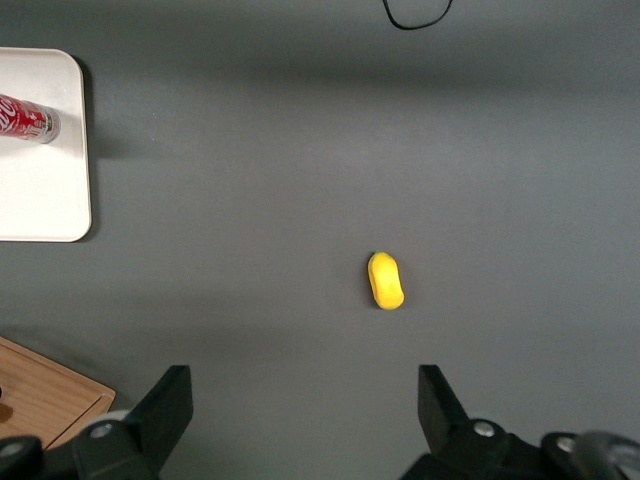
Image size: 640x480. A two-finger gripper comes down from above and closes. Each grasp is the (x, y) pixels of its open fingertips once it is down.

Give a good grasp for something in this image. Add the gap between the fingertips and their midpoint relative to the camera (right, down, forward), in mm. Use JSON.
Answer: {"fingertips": [[363, 283], [402, 275]], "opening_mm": 60, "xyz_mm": [86, 58, 572]}

